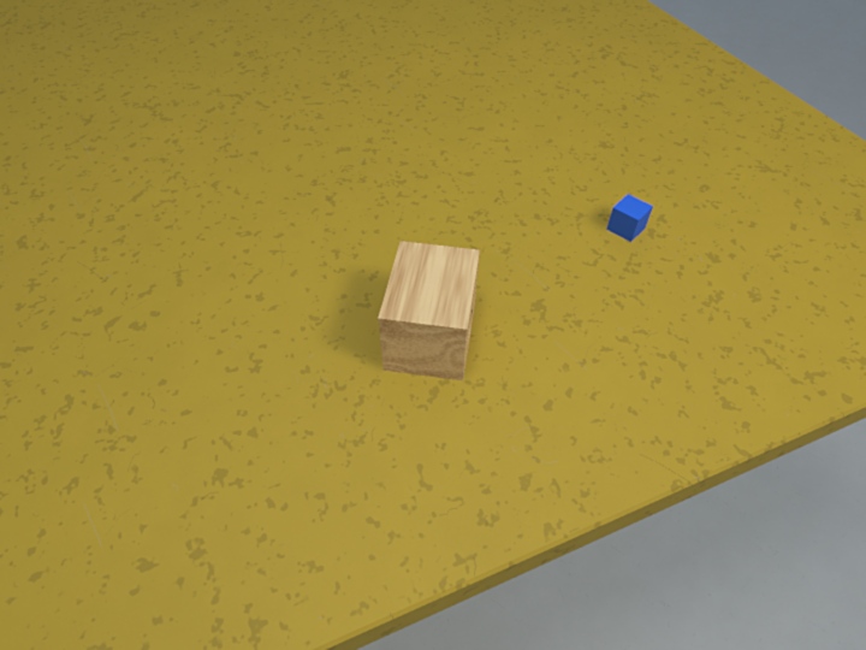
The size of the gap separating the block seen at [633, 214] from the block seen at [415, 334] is 13.6cm.
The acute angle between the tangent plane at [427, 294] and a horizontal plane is 0°.
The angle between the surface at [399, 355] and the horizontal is 90°.
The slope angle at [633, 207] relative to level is 0°.
